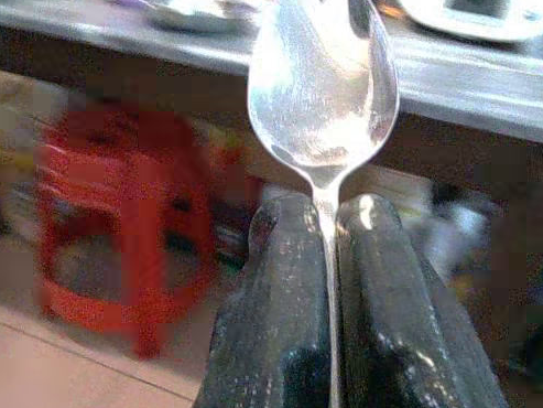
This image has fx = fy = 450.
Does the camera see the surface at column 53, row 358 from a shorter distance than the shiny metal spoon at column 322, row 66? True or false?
False.
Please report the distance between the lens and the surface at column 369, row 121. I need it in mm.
118 mm.
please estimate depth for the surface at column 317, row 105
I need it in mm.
119 mm.
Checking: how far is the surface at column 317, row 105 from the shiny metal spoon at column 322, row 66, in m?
0.011 m.
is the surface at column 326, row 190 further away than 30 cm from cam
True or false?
False.
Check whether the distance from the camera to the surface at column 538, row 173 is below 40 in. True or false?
True.
